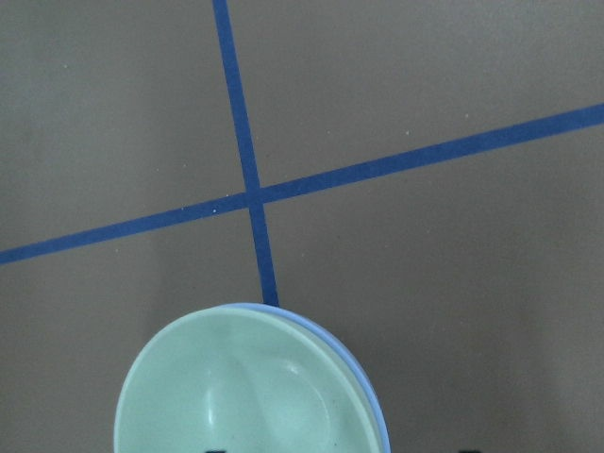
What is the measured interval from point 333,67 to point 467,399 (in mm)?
203

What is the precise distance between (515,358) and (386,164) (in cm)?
12.4

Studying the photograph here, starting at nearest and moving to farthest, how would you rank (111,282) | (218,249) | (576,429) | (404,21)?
(576,429)
(404,21)
(218,249)
(111,282)

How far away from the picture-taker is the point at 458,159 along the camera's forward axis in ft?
0.785

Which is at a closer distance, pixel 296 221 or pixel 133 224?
pixel 296 221

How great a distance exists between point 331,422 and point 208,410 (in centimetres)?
7.2

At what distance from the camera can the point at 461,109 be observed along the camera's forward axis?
24.0cm

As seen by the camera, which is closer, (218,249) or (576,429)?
(576,429)

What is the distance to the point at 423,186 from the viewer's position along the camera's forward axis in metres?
0.244

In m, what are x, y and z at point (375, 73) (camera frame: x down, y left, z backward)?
(-0.089, -0.043, -0.255)

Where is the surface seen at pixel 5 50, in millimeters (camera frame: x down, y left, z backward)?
(-139, 236, -344)

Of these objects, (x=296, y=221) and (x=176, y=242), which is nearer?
(x=296, y=221)

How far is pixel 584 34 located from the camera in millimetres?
224

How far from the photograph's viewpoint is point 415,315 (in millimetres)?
242

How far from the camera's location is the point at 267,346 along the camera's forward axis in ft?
0.785

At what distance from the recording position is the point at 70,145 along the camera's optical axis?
1.047ft

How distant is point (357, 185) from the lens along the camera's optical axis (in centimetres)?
25.5

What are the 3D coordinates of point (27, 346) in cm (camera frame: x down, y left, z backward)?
(9.0, 20.3, -32.0)

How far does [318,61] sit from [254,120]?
0.175ft

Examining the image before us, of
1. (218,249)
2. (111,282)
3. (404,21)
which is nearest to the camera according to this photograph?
(404,21)

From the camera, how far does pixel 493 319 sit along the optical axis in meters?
0.230

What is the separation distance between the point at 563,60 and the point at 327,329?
7.62 inches

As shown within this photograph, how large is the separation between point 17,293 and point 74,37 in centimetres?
19.7
